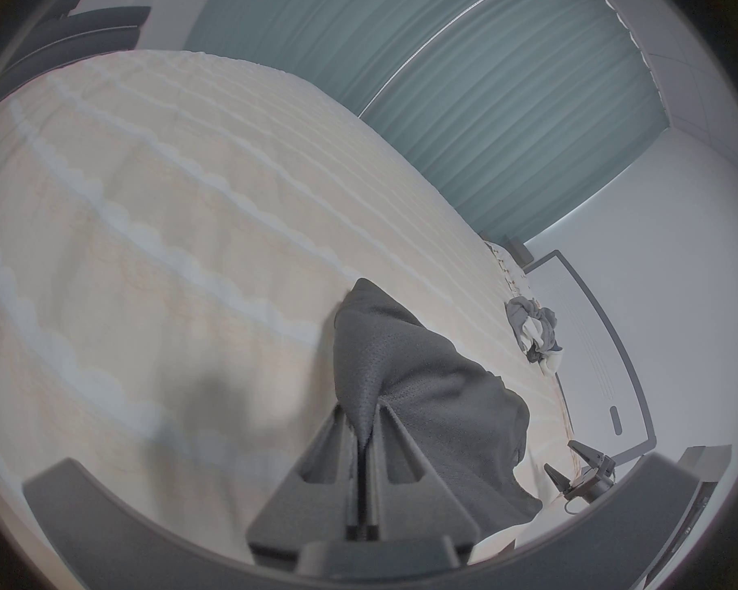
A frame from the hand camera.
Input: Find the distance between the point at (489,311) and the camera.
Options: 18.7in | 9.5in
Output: 18.7in
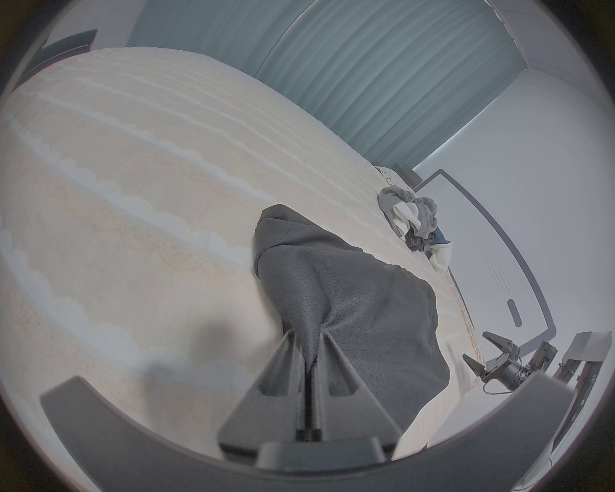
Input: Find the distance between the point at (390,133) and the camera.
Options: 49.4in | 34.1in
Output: 49.4in
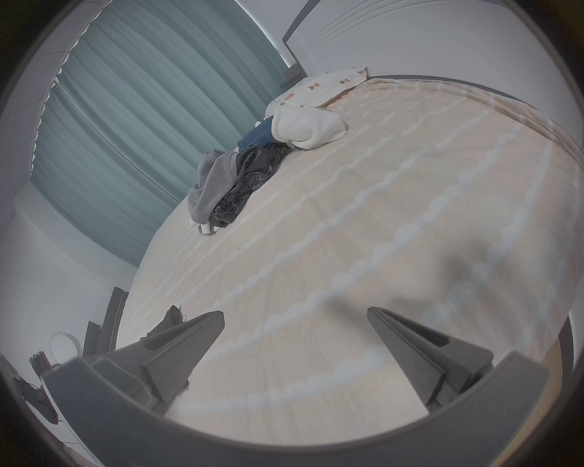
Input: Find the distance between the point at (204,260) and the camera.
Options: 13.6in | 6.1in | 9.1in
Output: 13.6in
